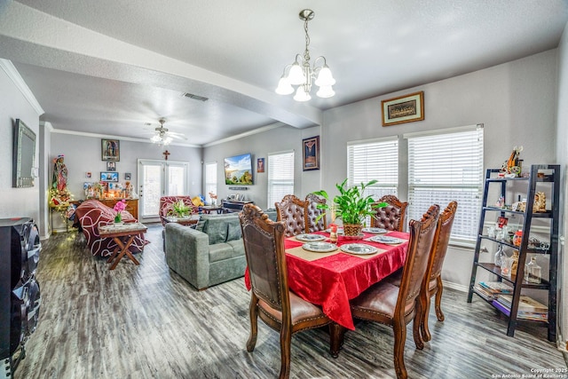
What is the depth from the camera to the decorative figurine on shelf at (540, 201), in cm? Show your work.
Opposite edges: (539, 191), (539, 212)
True span across the view ≈ 19.5 cm
Span in the image = 212 - 191 = 21 px
Focal length ≈ 250 px
Depth = focal length × true span / span in the image = 250 × 19.5 / 21 = 232.1 cm
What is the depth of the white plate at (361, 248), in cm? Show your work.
Opposite edges: (340, 247), (378, 250)
True span across the view ≈ 31.5 cm
Span in the image = √((378 - 340)² + (250 - 247)²) = 38 px
Depth = focal length × true span / span in the image = 250 × 31.5 / 38 = 207.2 cm
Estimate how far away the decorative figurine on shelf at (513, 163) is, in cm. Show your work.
Opposite edges: (515, 146), (515, 176)
True span across the view ≈ 30.0 cm
Span in the image = 176 - 146 = 30 px
Depth = focal length × true span / span in the image = 250 × 30.0 / 30 = 250.0 cm
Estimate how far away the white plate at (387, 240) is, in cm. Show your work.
Opposite edges: (369, 237), (405, 242)
True span across the view ≈ 35.2 cm
Span in the image = √((405 - 369)² + (242 - 237)²) = 36 px
Depth = focal length × true span / span in the image = 250 × 35.2 / 36 = 244.4 cm
